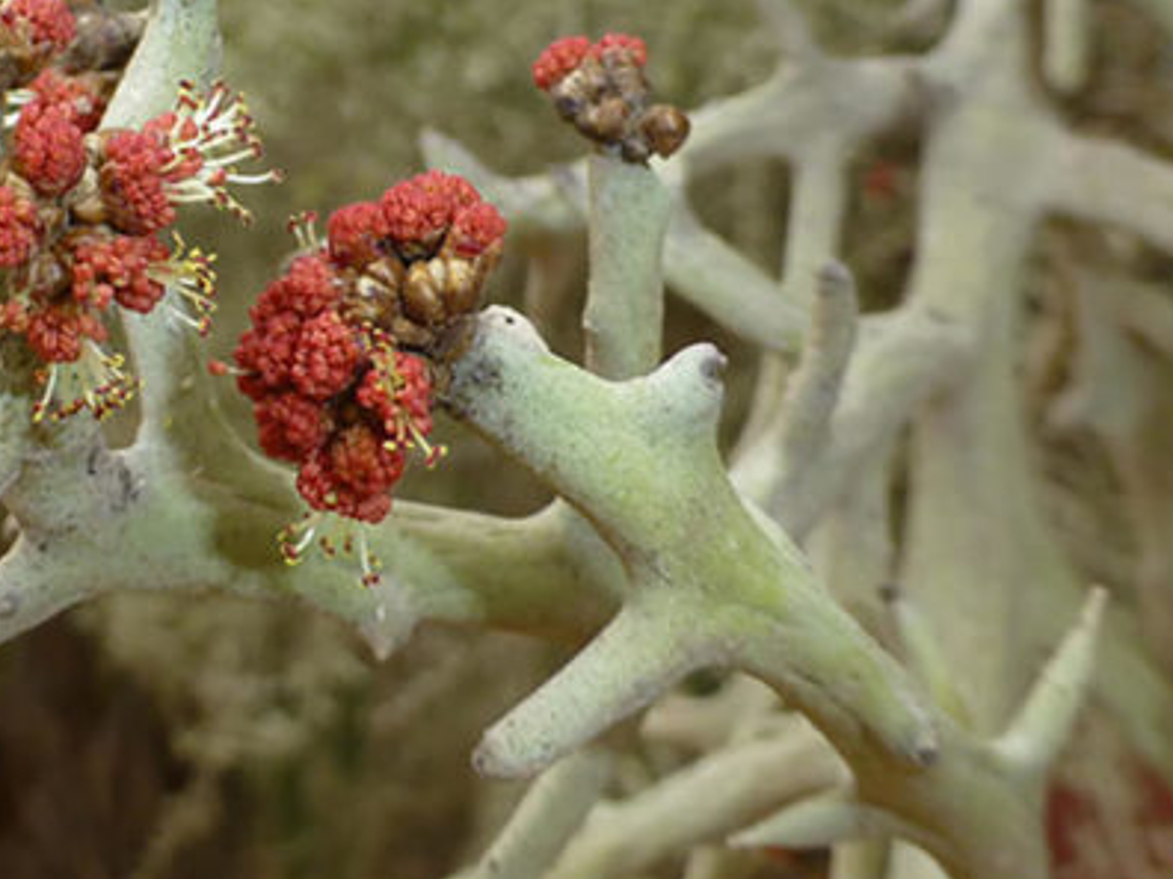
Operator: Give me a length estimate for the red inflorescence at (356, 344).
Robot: About 1.2 in
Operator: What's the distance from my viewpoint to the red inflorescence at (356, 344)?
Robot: About 9.1 in
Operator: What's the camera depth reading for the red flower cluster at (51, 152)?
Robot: About 8.9 in
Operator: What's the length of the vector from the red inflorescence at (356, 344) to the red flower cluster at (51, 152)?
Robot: About 1.2 in
